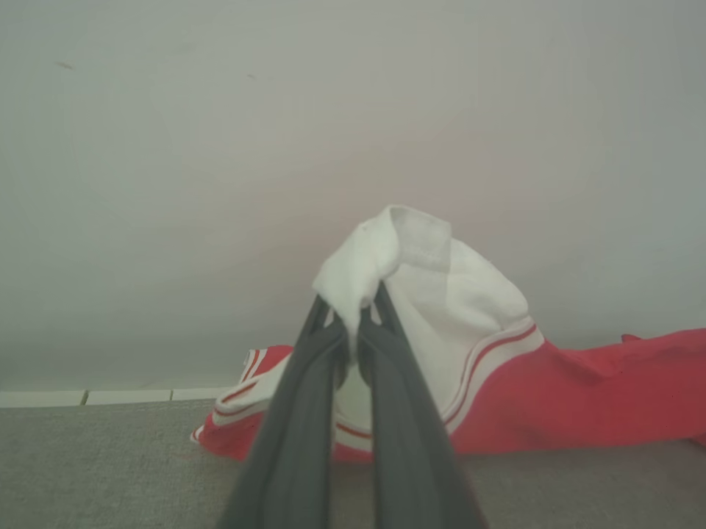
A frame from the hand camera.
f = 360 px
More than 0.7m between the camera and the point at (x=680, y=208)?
No

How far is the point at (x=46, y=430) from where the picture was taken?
The camera sees the point at (x=46, y=430) at a depth of 0.203m.

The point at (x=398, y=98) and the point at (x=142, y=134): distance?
Between the point at (x=398, y=98) and the point at (x=142, y=134), the distance is 0.201m.

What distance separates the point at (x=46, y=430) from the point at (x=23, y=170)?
The estimated distance from the point at (x=23, y=170) to the point at (x=46, y=430) is 0.207m.

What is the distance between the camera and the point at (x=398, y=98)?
The picture puts the point at (x=398, y=98) at a depth of 0.280m.

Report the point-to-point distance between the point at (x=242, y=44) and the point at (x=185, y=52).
Taking depth into account, the point at (x=242, y=44) and the point at (x=185, y=52) are 0.040m apart.

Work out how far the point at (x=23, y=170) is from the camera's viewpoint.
The estimated depth of the point at (x=23, y=170) from the camera is 0.283m.

